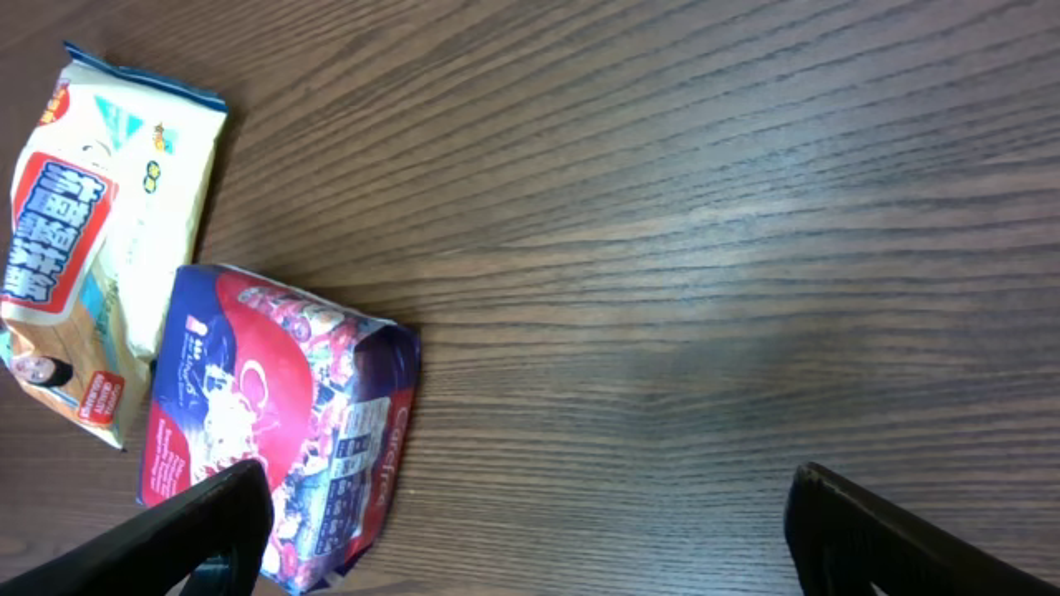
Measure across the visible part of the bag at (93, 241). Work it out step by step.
Real size ≈ 19.9 cm
Edges: (42, 401), (147, 73)
Apparent size = √((147 - 42)² + (401 - 73)²) = 344 px
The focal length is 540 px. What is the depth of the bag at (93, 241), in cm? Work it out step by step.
Distance from the camera = focal length × real size / apparent size = 540 × 19.9 / 344 = 31.2 cm
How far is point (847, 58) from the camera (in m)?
0.193
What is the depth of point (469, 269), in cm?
25.6
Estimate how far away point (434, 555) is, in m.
0.271
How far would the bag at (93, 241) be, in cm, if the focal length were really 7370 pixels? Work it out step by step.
Distance from the camera = focal length × real size / apparent size = 7370 × 19.9 / 344 = 426.3 cm
